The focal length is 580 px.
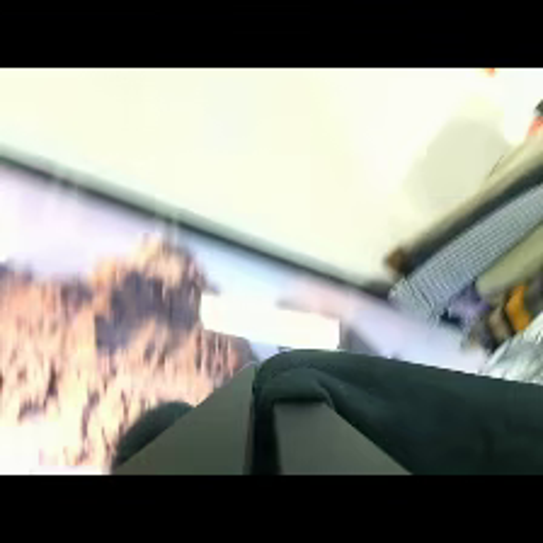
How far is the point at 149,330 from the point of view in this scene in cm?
76.5

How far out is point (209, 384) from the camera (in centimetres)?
75.0

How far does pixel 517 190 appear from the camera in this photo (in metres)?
1.01

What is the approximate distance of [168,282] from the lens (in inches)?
33.23

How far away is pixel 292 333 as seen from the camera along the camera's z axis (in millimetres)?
901

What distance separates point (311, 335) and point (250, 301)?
11.1 centimetres

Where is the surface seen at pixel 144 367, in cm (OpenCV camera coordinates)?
(-13.5, 10.7, 72.2)

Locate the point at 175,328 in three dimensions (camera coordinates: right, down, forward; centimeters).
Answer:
(-10.5, 6.4, 79.0)

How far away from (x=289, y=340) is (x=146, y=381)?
25.8 centimetres

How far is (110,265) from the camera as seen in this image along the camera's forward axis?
0.81 meters

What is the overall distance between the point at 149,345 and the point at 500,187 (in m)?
0.69

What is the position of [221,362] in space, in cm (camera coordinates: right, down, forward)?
(-4.2, 11.0, 78.5)

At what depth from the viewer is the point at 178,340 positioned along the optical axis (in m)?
0.78

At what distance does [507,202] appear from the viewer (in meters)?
1.02

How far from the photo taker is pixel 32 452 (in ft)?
2.01
